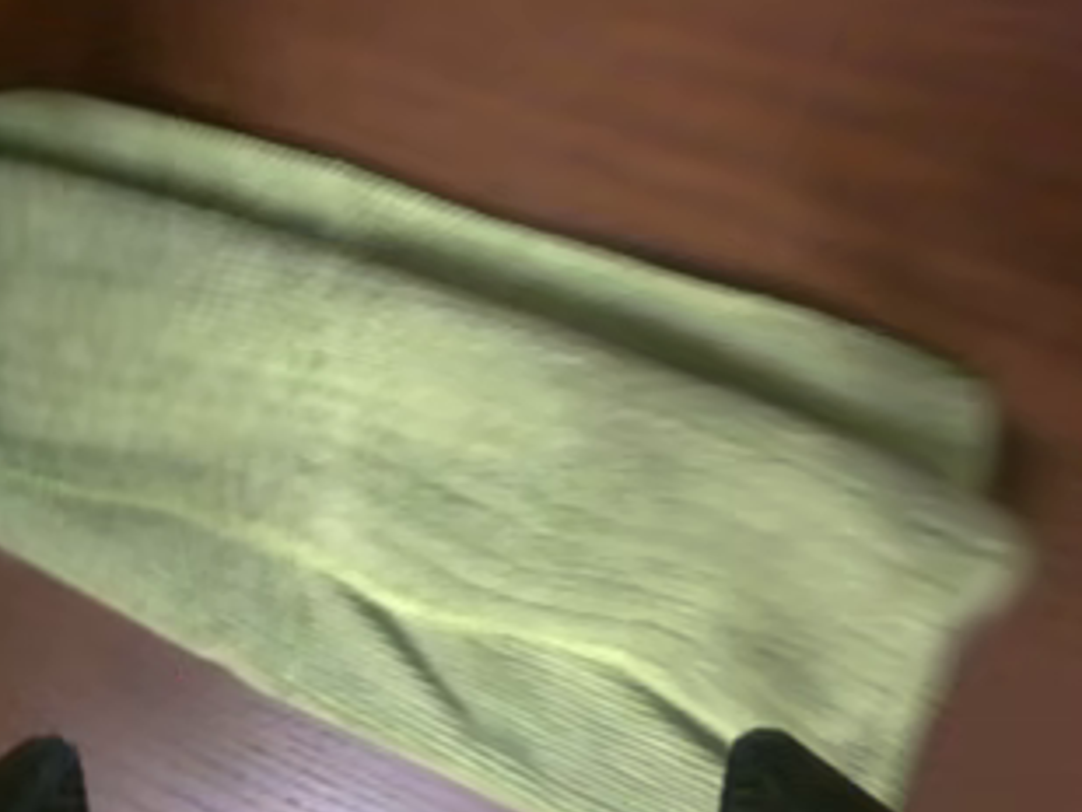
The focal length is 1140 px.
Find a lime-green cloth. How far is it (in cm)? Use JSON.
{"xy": [519, 488], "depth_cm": 25.3}
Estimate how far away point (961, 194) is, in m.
0.244
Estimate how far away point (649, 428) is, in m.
0.248
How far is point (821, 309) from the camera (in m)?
0.251
